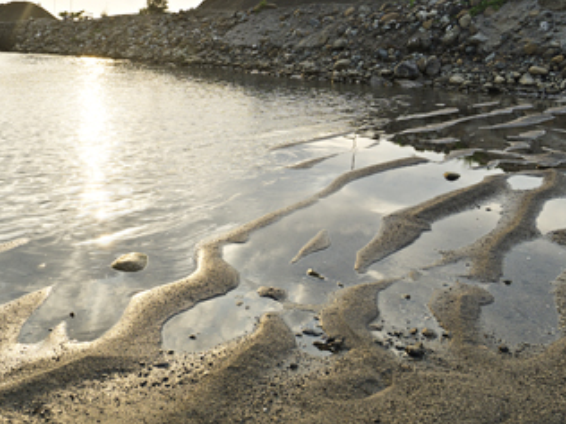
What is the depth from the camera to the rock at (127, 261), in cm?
536.7
